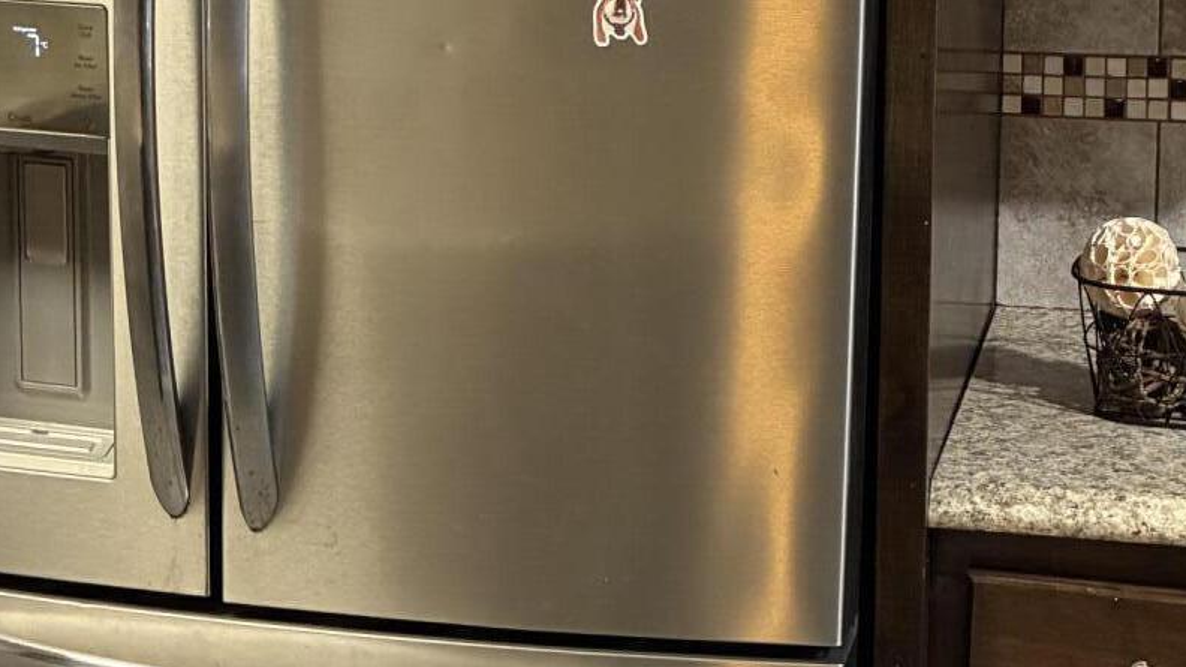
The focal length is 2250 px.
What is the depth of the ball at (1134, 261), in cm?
223.3
